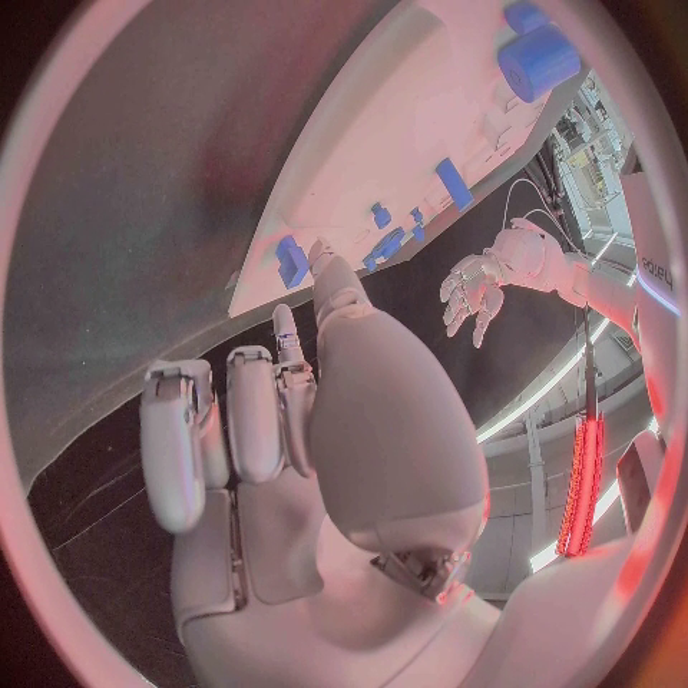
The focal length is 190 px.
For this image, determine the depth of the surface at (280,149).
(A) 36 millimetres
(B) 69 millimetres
B
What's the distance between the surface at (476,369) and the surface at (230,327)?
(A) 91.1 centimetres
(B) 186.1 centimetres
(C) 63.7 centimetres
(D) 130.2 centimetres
D
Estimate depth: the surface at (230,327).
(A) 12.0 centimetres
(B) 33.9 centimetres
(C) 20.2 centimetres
C
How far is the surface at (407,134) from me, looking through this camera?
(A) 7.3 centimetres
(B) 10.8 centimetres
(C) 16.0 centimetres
A
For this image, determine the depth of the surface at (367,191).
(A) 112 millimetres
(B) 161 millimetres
A
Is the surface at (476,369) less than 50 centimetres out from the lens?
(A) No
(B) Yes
A
